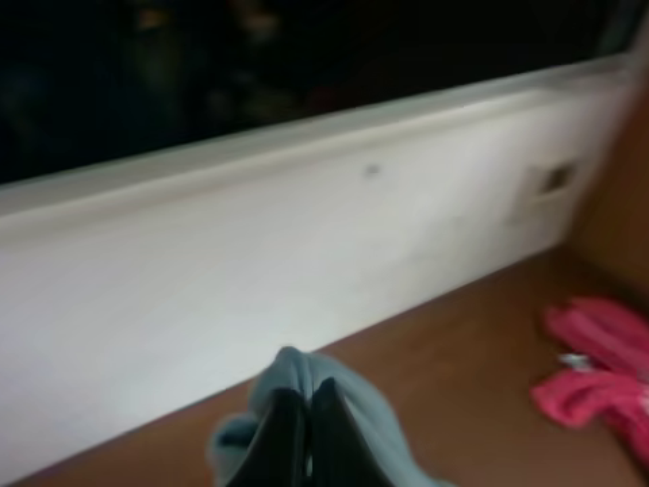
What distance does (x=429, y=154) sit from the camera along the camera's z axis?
0.594 meters

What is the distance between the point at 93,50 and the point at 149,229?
16.9 cm

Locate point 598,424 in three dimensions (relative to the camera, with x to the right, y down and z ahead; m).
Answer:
(0.413, 0.273, 0.666)

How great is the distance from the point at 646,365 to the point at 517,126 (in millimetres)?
434

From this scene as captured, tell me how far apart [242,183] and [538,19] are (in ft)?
1.661

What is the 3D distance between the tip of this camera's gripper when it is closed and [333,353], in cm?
66.1

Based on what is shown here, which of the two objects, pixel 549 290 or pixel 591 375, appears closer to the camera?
pixel 591 375

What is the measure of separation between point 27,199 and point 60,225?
34mm

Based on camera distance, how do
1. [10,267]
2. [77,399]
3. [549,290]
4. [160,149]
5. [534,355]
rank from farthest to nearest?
[549,290]
[534,355]
[77,399]
[160,149]
[10,267]

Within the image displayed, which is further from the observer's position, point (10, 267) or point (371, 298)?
point (371, 298)

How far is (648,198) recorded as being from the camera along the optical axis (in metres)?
0.818

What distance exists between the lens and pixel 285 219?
0.529m

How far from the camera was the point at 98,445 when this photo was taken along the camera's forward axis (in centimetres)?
59.8

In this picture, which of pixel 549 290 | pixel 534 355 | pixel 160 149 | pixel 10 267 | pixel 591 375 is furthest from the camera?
pixel 549 290

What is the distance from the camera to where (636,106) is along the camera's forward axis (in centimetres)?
79.2

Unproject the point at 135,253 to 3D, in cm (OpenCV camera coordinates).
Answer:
(-19.6, 1.1, 44.9)

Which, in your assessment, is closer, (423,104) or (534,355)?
(423,104)

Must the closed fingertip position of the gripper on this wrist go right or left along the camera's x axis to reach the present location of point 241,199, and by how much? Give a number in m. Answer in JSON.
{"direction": "left", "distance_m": 0.088}

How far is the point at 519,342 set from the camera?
0.776m

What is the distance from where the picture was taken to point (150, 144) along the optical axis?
450 millimetres

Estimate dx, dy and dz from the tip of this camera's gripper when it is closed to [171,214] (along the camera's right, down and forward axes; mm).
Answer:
(-153, -63, 348)

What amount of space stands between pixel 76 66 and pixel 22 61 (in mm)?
40

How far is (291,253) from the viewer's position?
569mm

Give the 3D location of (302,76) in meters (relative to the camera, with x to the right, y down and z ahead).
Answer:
(-0.026, -0.189, 0.497)

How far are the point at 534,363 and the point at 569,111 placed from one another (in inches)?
16.41

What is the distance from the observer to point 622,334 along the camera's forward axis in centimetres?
75.2

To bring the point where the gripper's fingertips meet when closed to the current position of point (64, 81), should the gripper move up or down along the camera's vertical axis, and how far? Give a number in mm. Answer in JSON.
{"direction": "up", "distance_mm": 177}
